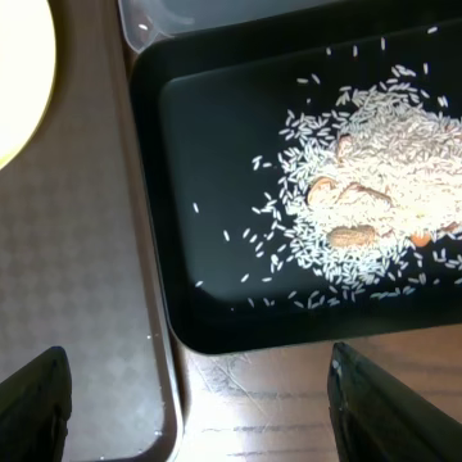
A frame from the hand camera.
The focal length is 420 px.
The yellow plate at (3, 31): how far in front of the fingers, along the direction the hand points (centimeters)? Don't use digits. twenty-four centimetres
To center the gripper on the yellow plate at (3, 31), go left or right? left
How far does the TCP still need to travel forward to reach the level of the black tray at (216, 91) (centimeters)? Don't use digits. twenty-two centimetres
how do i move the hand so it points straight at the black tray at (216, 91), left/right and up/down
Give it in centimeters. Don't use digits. right two centimetres, then up four centimetres
